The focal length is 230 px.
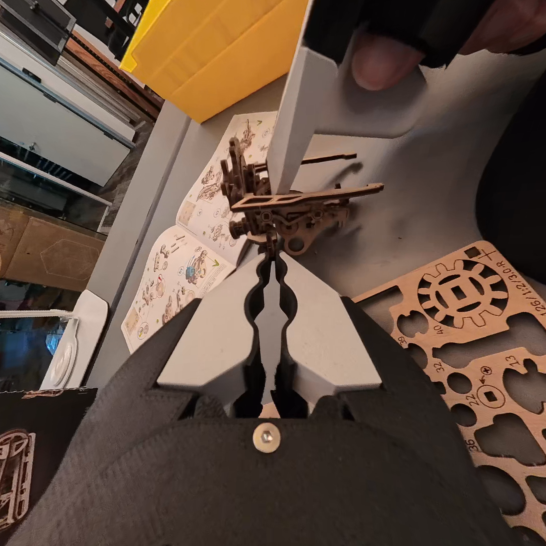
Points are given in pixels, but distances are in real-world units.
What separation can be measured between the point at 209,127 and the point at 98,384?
0.36 m

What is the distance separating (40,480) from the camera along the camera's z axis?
0.798 feet

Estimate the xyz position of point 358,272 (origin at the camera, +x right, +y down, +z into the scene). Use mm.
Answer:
(50, 0, 136)

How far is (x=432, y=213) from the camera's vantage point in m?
0.12

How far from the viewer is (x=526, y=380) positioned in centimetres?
8.5

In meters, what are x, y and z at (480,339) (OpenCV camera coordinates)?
(0.085, 0.027, 0.095)

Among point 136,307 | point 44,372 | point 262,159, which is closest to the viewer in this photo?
point 262,159

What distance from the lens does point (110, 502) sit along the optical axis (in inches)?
1.65

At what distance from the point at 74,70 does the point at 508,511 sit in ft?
16.70

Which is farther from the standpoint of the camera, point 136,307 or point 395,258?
point 136,307

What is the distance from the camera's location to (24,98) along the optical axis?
9.169ft

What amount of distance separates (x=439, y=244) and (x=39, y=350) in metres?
4.18

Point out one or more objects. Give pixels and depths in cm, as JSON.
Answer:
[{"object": "grey table", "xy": [397, 189], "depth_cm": 13.7}, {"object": "cut-out plywood sheet", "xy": [454, 334], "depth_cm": 9.8}]

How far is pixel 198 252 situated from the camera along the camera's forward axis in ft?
0.78

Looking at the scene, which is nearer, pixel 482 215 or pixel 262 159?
pixel 482 215

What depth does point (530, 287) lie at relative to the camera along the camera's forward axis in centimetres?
8.8

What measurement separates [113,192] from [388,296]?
4196mm

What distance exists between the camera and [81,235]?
2.15 metres
